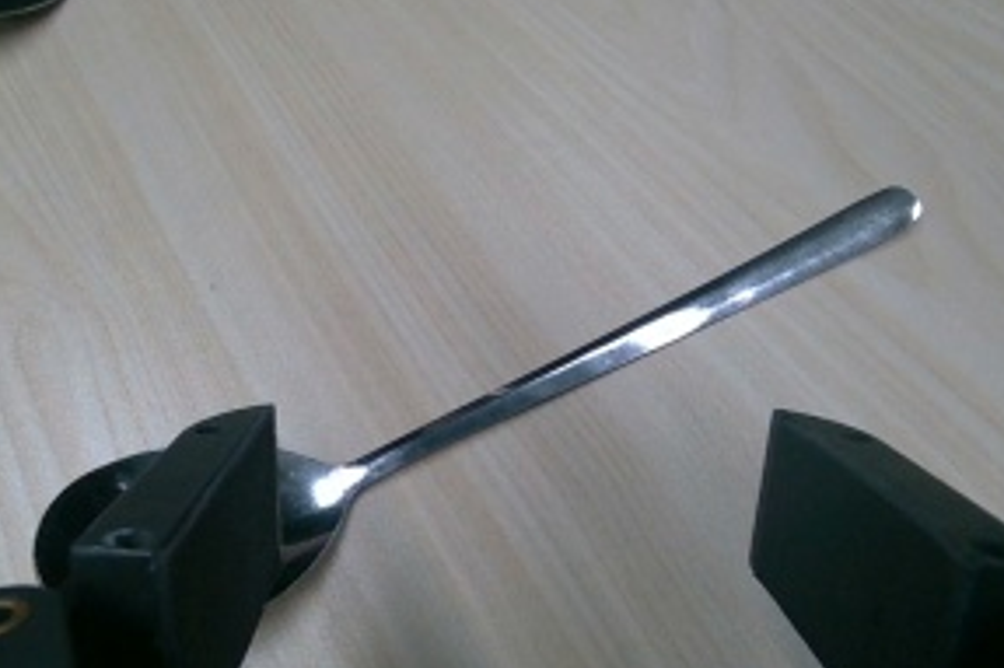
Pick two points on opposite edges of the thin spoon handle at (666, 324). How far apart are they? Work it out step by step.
Physical size ≈ 13.3 cm
Endpoints: (365, 475), (916, 200)
Apparent size = √((916 - 365)² + (475 - 200)²) = 616 px
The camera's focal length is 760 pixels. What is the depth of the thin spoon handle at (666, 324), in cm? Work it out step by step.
Depth = focal length × physical size / apparent size = 760 × 13.3 / 616 = 16.4 cm
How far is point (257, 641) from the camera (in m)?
0.134
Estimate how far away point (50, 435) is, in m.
0.153
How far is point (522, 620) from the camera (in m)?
0.133
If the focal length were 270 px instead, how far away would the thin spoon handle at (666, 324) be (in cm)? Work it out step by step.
Depth = focal length × physical size / apparent size = 270 × 13.3 / 616 = 5.8 cm
